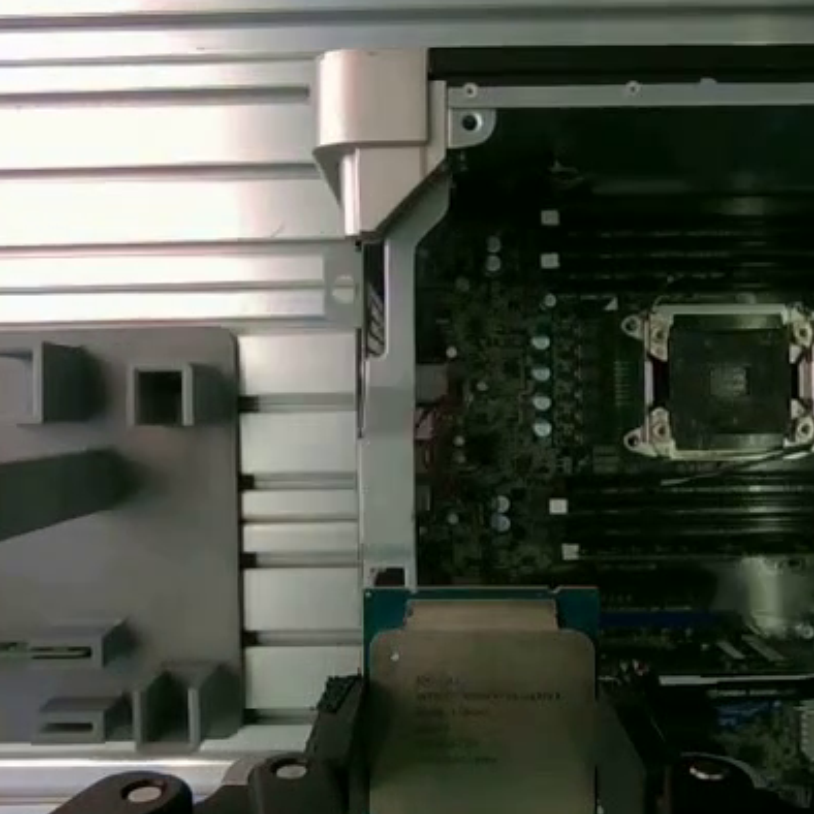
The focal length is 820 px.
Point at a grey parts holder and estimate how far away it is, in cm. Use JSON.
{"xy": [25, 490], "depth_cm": 32.0}
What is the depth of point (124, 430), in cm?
41.2
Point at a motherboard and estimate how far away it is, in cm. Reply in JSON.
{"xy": [722, 410], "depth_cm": 39.5}
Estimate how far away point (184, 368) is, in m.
0.374
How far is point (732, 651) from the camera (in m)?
0.347
